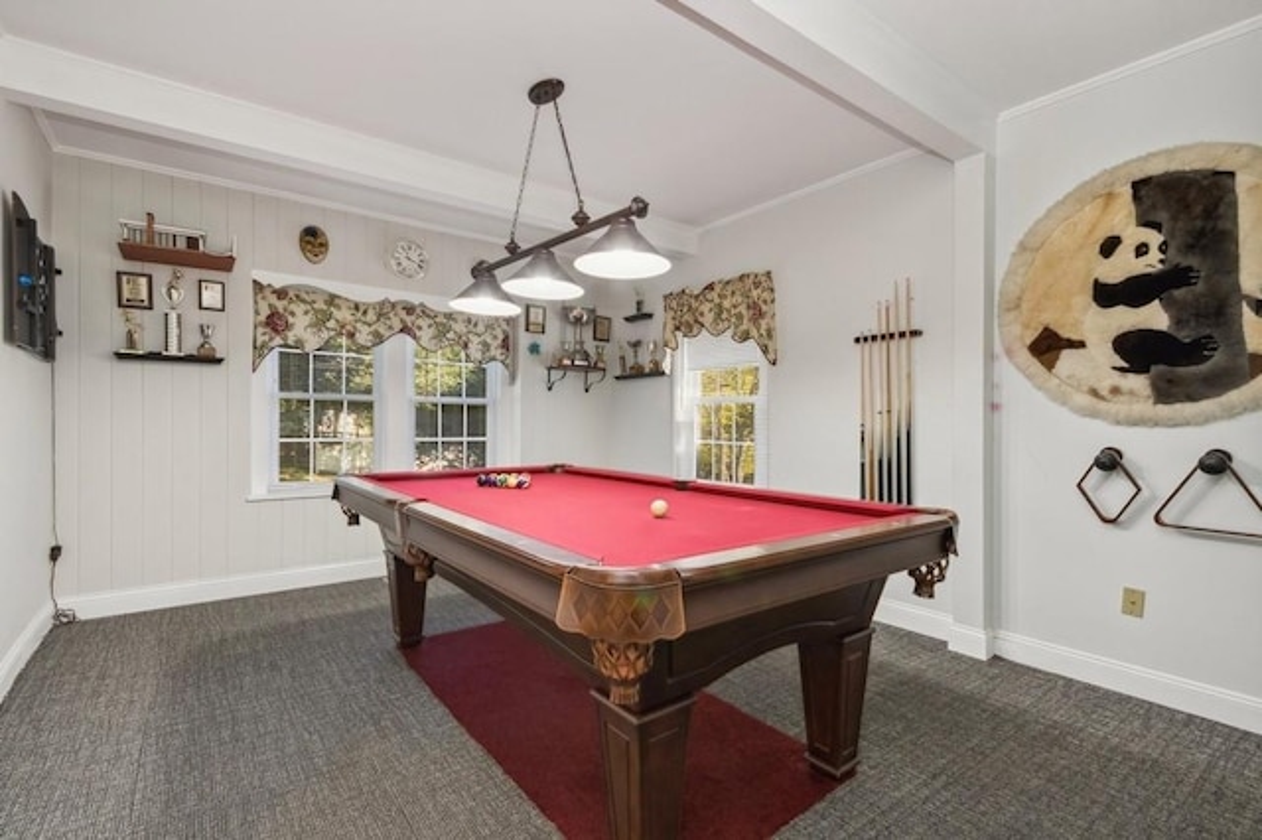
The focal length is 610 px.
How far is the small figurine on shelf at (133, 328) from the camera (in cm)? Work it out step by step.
Opposite edges: (131, 309), (134, 351)
Real span ≈ 23.6 cm
Span in pixels = √((134 − 131)² + (351 − 309)²) = 42 px
Distance from the camera = focal length × real span ÷ span in pixels = 610 × 23.6 ÷ 42 = 342.8 cm
